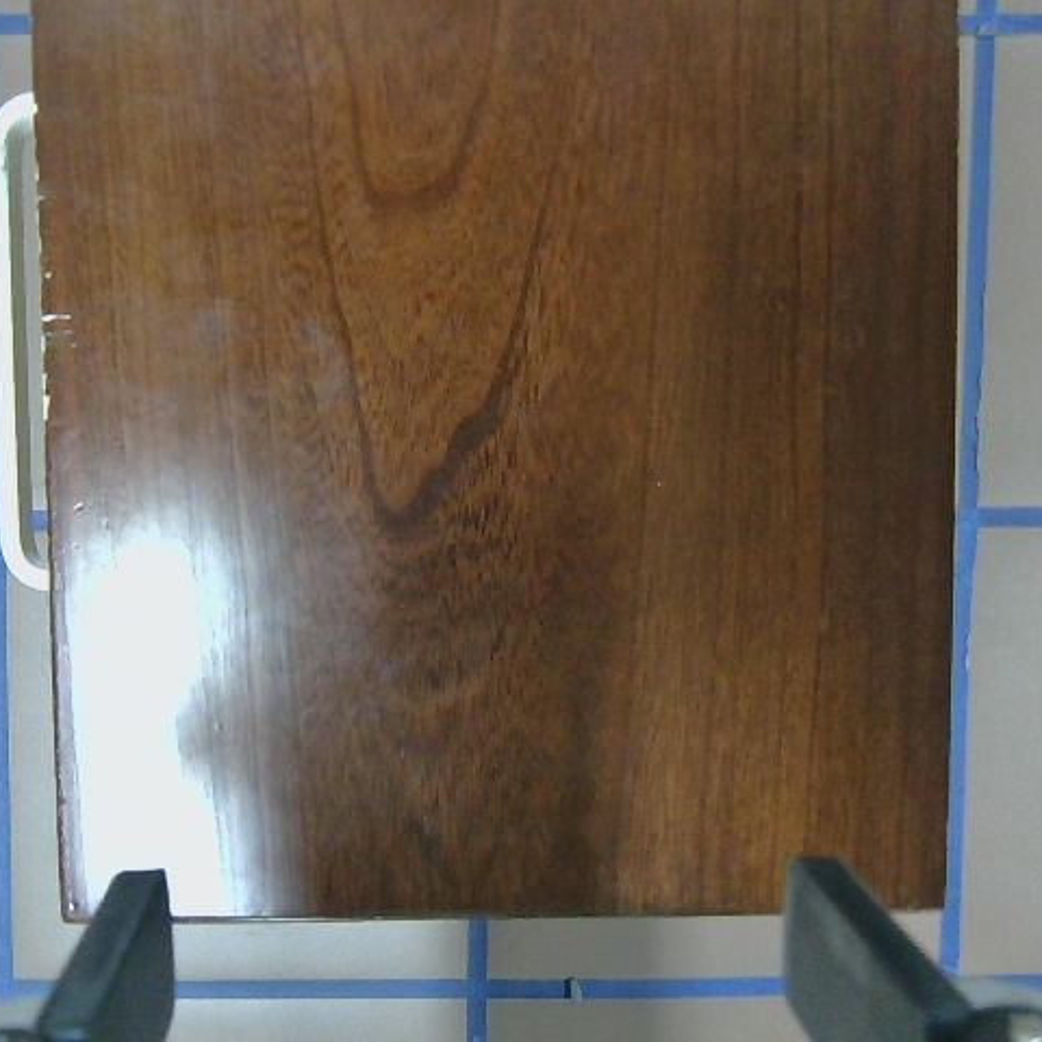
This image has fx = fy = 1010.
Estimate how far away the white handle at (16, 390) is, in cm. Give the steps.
Physical size ~ 17.2 cm
Endpoints: (8, 103), (23, 583)
Apparent size = sqrt((23 - 8)**2 + (583 - 103)**2) = 480 px
Depth = focal length * physical size / apparent size = 1010 * 17.2 / 480 = 36.2 cm
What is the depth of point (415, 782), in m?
0.294
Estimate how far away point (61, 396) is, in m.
0.285
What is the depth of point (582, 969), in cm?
51.3
